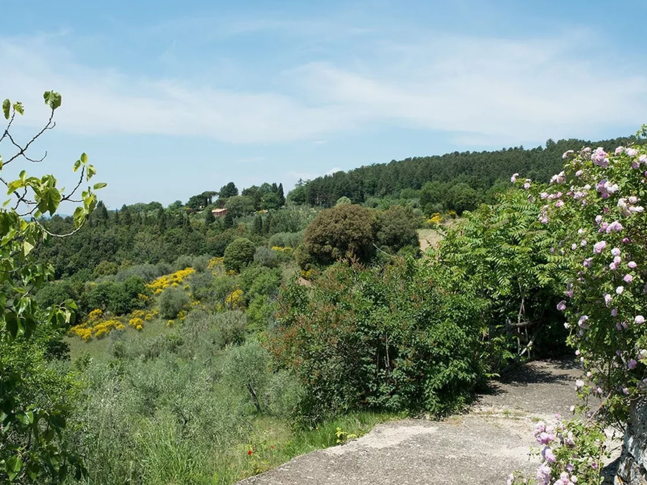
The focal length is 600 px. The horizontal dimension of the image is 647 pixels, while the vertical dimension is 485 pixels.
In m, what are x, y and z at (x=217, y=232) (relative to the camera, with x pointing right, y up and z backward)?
(-8.10, 0.78, -45.89)

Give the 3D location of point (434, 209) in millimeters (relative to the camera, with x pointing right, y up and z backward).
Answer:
(7397, 2170, -40119)

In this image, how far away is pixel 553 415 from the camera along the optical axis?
23.2 feet

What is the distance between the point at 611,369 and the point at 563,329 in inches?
283

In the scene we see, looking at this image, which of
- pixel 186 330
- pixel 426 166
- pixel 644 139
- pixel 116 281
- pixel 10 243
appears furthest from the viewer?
pixel 426 166

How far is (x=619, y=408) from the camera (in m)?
3.46

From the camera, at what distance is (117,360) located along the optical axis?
15014 mm

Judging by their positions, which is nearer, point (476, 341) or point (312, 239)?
point (476, 341)

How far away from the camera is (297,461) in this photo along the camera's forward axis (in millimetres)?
5938

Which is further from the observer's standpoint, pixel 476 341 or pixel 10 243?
pixel 476 341

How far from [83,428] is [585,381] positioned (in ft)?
15.6

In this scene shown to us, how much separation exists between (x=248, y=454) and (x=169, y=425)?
1.15 meters

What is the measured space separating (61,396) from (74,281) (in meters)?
28.9

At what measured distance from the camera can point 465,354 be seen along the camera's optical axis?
7850mm

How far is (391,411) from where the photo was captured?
7.59 meters

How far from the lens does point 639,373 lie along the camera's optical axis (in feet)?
11.1

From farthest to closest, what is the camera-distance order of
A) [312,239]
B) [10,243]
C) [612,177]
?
[312,239] → [612,177] → [10,243]

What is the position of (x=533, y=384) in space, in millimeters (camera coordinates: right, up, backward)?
(3019, -2043, -8672)

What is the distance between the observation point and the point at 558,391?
27.1 ft

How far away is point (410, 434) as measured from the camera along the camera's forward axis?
264 inches

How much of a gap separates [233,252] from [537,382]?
24796 mm

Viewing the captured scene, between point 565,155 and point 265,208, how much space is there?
5963 cm

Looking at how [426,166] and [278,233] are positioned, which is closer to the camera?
[278,233]
